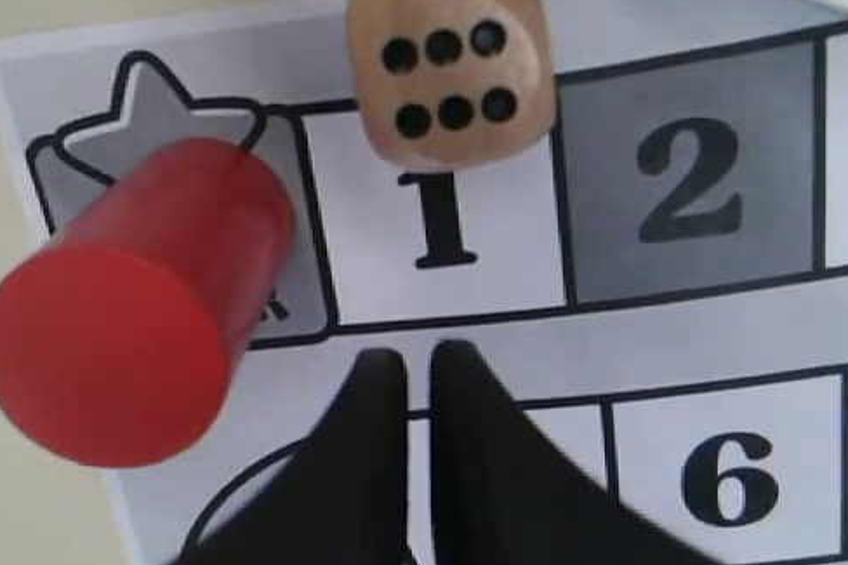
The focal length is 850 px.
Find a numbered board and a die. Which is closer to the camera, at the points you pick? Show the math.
Numbered board: pixel (694, 279), depth ≈ 16.5 cm
Die: pixel (447, 51), depth ≈ 12.5 cm
Depths: 12.5 < 16.5
Answer: die
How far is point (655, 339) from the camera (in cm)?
17.0
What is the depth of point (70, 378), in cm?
11.6
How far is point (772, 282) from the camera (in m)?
0.164
